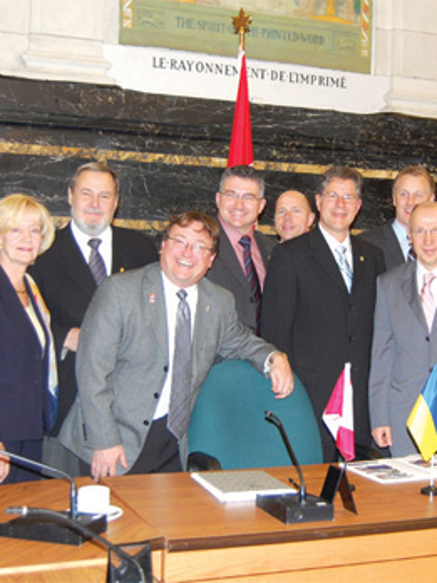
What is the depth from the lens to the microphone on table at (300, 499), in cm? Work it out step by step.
Edges: (265, 411), (332, 519)
True size parallel to the image plane ≈ 34.0 cm
Size in pixels = √((332 - 265)² + (519 - 411)²) = 127 px
Focal length ≈ 830 px
Distance from the camera = focal length · true size / size in pixels = 830 · 34.0 / 127 = 222.2 cm
